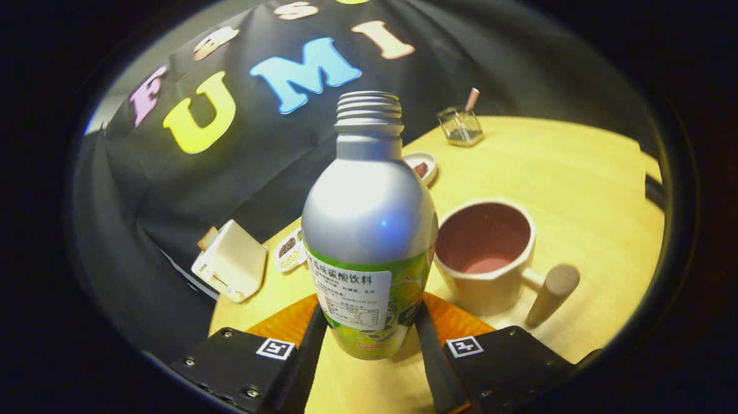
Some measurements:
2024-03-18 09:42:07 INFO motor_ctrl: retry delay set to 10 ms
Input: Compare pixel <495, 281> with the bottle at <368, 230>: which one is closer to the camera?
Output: bottle at <368, 230>
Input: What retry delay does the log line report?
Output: The log line reports a retry delay of 10 ms.
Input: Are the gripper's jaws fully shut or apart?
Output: The jaws are apart, with an object between them.
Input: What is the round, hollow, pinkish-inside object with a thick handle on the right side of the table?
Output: It is a cup or pot with a handle.
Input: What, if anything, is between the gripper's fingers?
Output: A silver metal bottle with a green label is between the fingers.
